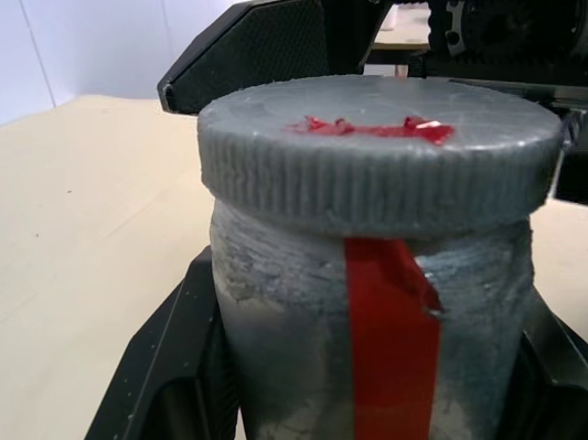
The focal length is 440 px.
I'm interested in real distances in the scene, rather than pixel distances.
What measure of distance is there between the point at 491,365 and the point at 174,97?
2.60 inches

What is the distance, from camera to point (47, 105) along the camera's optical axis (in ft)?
2.472

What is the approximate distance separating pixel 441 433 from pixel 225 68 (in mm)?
71

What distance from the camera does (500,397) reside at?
61 millimetres

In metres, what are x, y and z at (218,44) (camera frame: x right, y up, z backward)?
(-0.014, 0.032, -0.080)

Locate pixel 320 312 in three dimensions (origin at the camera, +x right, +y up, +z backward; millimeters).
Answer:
(3, -12, -55)

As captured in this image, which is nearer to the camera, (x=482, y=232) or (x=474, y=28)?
(x=482, y=232)

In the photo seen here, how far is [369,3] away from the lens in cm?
10.7

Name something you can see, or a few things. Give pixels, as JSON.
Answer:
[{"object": "grey jar", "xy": [369, 332]}]

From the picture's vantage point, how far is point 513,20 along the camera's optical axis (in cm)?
10.2

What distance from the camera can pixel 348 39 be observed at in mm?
106

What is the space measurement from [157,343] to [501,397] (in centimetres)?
5.0

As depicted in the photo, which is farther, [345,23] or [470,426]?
[345,23]

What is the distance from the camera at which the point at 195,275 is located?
7.4 centimetres

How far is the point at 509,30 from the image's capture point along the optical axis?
103mm

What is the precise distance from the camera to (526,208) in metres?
0.054

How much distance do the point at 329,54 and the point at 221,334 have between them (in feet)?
0.230
